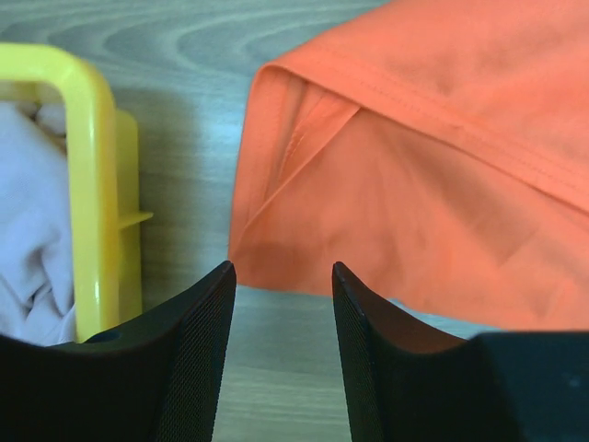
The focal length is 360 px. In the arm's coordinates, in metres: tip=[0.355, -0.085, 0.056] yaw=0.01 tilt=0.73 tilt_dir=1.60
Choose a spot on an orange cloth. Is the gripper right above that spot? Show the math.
Orange cloth: pixel (414, 154)
Going straight down, the gripper lands at: (285, 251)
Gap right in the image: about 0.063 m
Gap up in the image: about 0.049 m
Image right, in the arm's axes = (cos(yaw), sin(yaw)) = (cos(0.01), sin(0.01)) = (1.000, 0.010)
Image up, in the arm's axes = (-sin(yaw), cos(yaw)) = (-0.010, 1.000)
Move = gap right * image right + gap up * image up = 0.063 * (1.000, 0.010) + 0.049 * (-0.010, 1.000) = (0.063, 0.050) m
New position = tip + move = (0.355, -0.085) + (0.063, 0.050) = (0.418, -0.035) m
Distance to move = sqrt(0.063^2 + 0.050^2) = 0.080 m
Lined up (within 0.02 m)? 0.080 >= 0.02, so no
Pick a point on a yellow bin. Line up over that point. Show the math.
Yellow bin: pixel (103, 161)
Going straight down, the gripper lands at: (285, 251)
Gap right in the image: about -0.061 m
Gap up in the image: about 0.045 m
Image right, in the arm's axes = (cos(yaw), sin(yaw)) = (cos(0.01), sin(0.01)) = (1.000, 0.010)
Image up, in the arm's axes = (-sin(yaw), cos(yaw)) = (-0.010, 1.000)
Move = gap right * image right + gap up * image up = -0.061 * (1.000, 0.010) + 0.045 * (-0.010, 1.000) = (-0.061, 0.044) m
New position = tip + move = (0.355, -0.085) + (-0.061, 0.044) = (0.294, -0.041) m
Distance to move = sqrt((-0.061)^2 + 0.044^2) = 0.075 m
Lined up before moving (within 0.02 m)? 0.075 >= 0.02, so no
